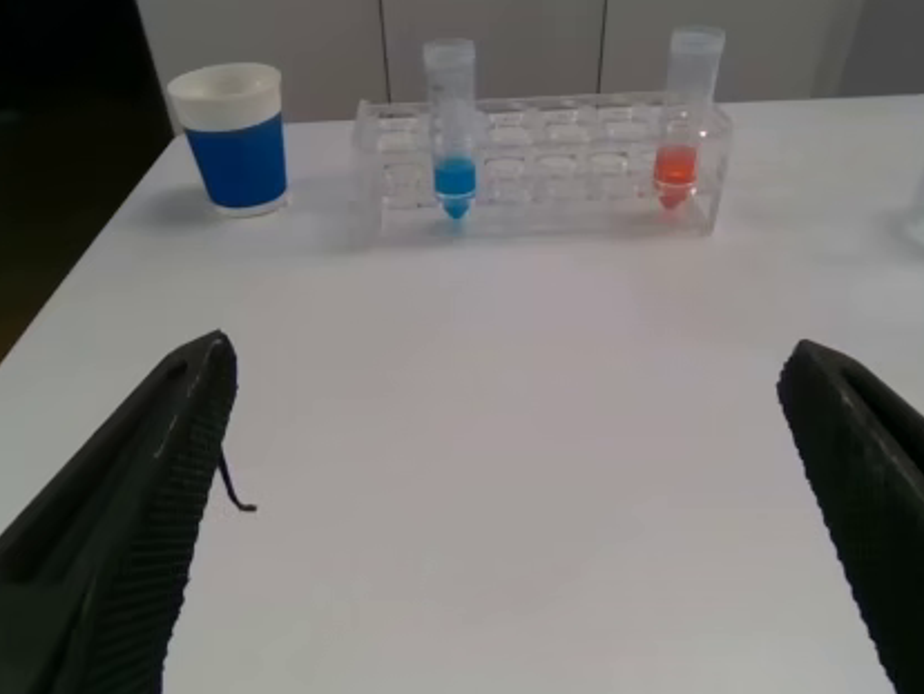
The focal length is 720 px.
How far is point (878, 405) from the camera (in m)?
0.096
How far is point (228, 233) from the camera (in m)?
0.523
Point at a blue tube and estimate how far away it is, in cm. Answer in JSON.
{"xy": [454, 139], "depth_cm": 46.8}
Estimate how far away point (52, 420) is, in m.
0.377
